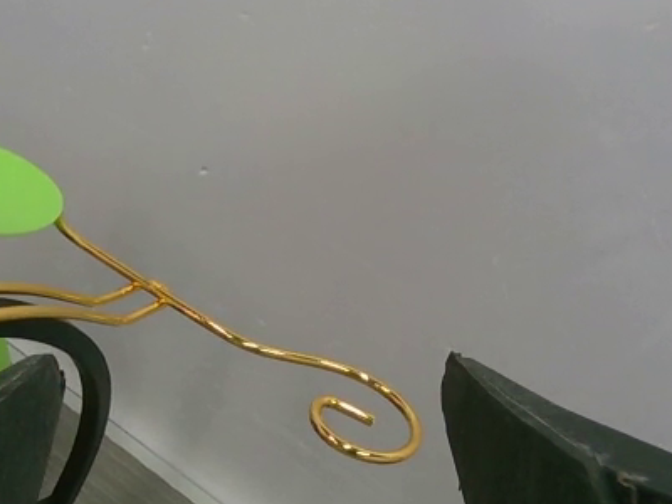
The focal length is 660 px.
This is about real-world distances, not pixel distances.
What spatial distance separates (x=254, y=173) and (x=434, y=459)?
21.7 centimetres

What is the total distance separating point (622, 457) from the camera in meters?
0.089

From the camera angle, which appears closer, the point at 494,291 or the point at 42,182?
the point at 42,182

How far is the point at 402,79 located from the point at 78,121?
0.239 m

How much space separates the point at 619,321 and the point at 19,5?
0.437 m

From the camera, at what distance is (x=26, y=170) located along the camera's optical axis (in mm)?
301

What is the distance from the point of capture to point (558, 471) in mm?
94

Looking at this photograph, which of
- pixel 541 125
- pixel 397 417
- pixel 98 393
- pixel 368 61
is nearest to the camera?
pixel 98 393

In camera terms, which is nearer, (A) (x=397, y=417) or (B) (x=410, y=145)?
(B) (x=410, y=145)

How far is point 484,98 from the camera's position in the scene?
1.168 ft

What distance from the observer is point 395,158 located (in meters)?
0.383

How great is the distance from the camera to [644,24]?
322 millimetres

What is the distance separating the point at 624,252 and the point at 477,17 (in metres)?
0.140

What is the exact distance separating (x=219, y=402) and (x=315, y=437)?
0.260 ft

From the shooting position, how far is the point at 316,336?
17.19 inches

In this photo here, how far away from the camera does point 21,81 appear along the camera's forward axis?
47.1cm

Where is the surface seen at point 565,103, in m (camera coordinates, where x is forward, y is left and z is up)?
(0.343, -0.111, 0.072)

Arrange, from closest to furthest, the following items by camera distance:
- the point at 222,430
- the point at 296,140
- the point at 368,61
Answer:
the point at 368,61
the point at 296,140
the point at 222,430

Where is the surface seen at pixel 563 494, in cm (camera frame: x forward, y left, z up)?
(9.2, -3.1, -3.3)

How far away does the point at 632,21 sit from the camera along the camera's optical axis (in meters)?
0.323

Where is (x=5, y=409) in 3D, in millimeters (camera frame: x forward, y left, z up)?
(110, 59, -28)

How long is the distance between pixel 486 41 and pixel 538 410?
276 mm

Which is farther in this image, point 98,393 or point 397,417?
point 397,417
